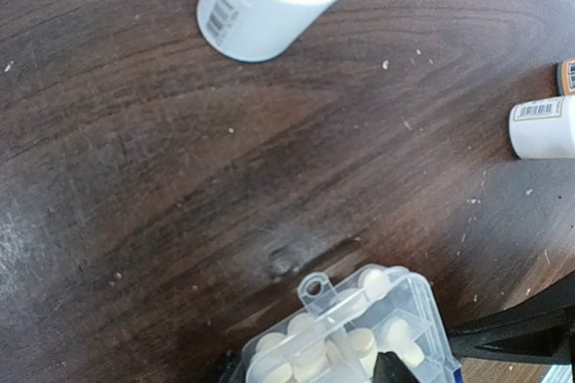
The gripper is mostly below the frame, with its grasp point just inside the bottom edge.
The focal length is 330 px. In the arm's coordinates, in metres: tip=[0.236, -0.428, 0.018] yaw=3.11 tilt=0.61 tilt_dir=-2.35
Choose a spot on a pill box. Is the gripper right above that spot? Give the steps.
Pill box: at (310, 365)
Spot straight below the gripper: (308, 368)
Error right in the image ≈ 0.000 m
Error up in the image ≈ 0.001 m
Image right, in the arm's axes = (cos(yaw), sin(yaw)) = (cos(3.11), sin(3.11)) = (-1.000, 0.032)
Image up, in the arm's axes = (-sin(yaw), cos(yaw)) = (-0.032, -1.000)
Move = error right × image right + error up × image up = 0.000 × (-1.000, 0.032) + 0.001 × (-0.032, -1.000) = (0.000, -0.001) m
New position = tip + move = (0.236, -0.428) + (0.000, -0.001) = (0.236, -0.429) m
Distance to move = √(0.000² + (-0.001)²) = 0.001 m
Lined up (within 0.02 m)? 0.001 < 0.02, so yes
